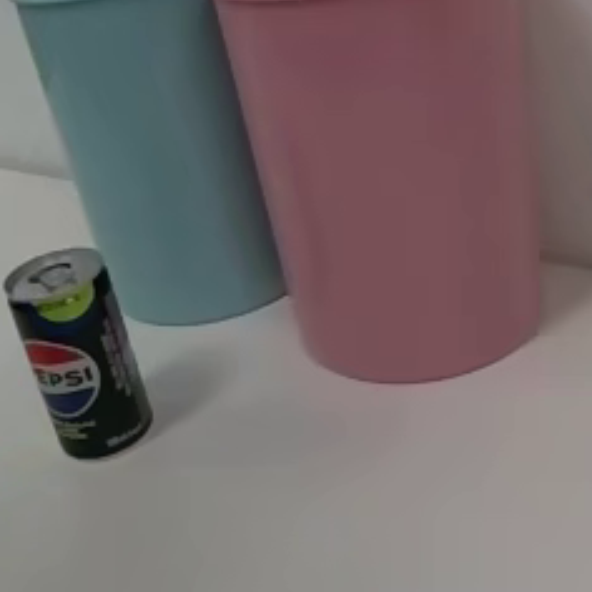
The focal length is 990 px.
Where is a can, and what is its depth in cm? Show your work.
Location: (74, 332)
Edge pixels: (46, 253), (113, 453)
Apparent size = √((113 - 46)² + (453 - 253)²) = 211 px
Actual size ≈ 11.2 cm
Depth = focal length · actual size / apparent size = 990 · 11.2 / 211 = 52.5 cm
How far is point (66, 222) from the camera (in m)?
0.838
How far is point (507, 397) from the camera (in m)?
0.514
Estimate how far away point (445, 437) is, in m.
0.495
